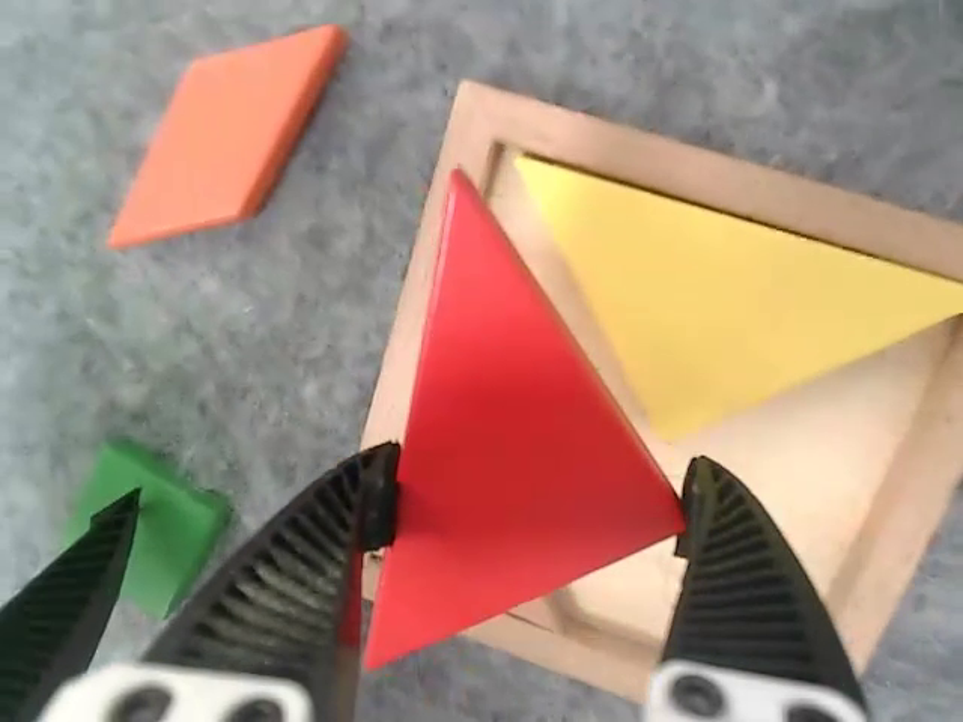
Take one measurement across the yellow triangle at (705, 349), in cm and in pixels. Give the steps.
Actual span: about 4.7 cm
Edges: (680, 436), (743, 220)
Span in pixels = sqrt((743 - 680)^2 + (436 - 220)^2) = 225 px
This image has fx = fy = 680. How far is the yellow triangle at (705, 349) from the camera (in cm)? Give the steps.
Distance from the camera = focal length * actual span / span in pixels = 680 * 4.7 / 225 = 14.2 cm
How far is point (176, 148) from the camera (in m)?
0.16
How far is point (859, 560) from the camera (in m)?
0.15
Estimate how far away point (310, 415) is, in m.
0.17
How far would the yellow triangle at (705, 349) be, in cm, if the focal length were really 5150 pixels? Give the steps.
Distance from the camera = focal length * actual span / span in pixels = 5150 * 4.7 / 225 = 107.6 cm
